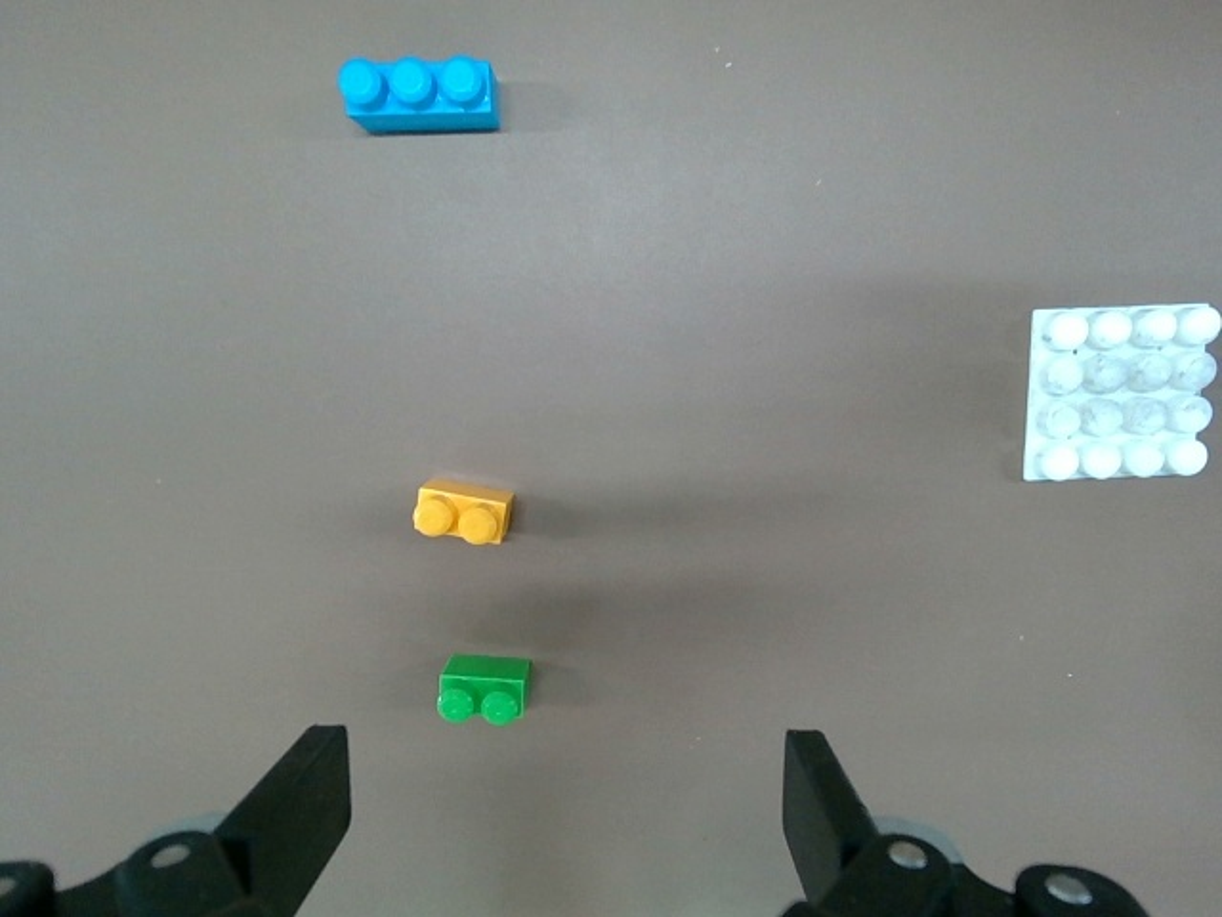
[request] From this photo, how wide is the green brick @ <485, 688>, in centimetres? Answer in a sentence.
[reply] The real-world width of the green brick @ <485, 688> is close to 6.4 cm.
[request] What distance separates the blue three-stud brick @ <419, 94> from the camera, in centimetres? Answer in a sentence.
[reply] Judging by eye, the blue three-stud brick @ <419, 94> is 46.6 cm from the camera.
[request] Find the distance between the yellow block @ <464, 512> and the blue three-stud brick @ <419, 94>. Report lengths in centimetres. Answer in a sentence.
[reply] The direct distance between the yellow block and the blue three-stud brick @ <419, 94> works out to 27.3 cm.
